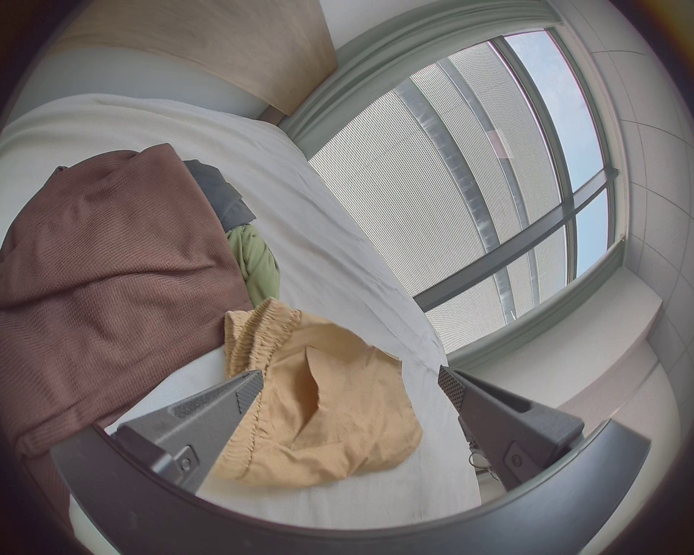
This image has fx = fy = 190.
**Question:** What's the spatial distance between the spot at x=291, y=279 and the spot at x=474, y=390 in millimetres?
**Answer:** 322mm.

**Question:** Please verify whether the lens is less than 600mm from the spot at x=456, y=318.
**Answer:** No.

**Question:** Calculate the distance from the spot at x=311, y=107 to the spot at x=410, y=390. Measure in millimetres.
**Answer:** 1307mm.

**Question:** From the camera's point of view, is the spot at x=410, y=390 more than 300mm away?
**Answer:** Yes.

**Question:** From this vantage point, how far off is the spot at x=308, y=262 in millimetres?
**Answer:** 410mm.

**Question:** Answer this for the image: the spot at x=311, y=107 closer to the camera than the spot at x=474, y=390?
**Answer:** No.

